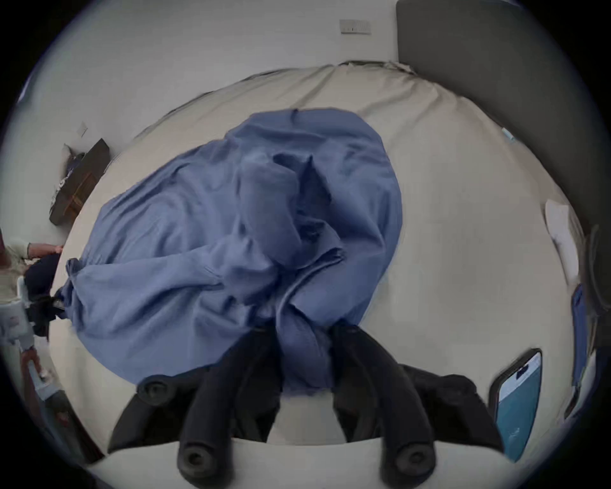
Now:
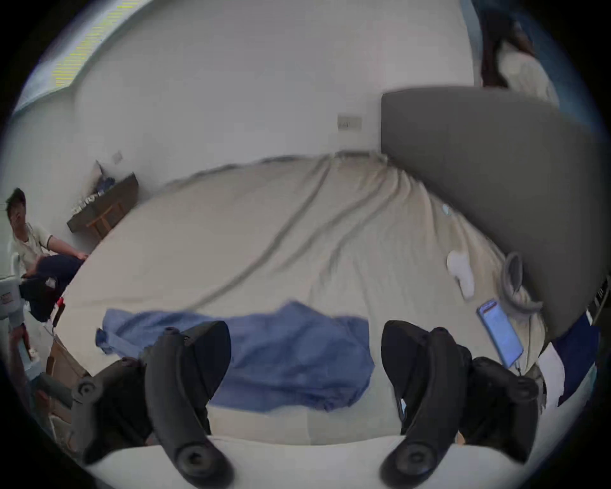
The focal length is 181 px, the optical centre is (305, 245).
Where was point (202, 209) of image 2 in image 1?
[157, 146]
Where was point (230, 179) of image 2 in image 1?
[201, 104]
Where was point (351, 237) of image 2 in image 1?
[404, 141]
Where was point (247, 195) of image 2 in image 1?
[215, 111]
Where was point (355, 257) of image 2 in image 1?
[428, 180]
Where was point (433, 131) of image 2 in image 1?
out of view
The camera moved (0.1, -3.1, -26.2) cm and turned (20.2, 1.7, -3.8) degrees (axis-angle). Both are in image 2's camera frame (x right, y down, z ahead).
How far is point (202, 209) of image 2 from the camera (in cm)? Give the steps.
Same point in image 1: (157, 146)
Lens distortion: too large to triangulate
Depth by eye ≈ 72.1 cm
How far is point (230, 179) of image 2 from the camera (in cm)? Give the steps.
Same point in image 1: (201, 104)
Lens distortion: too large to triangulate
Depth by eye ≈ 101.1 cm
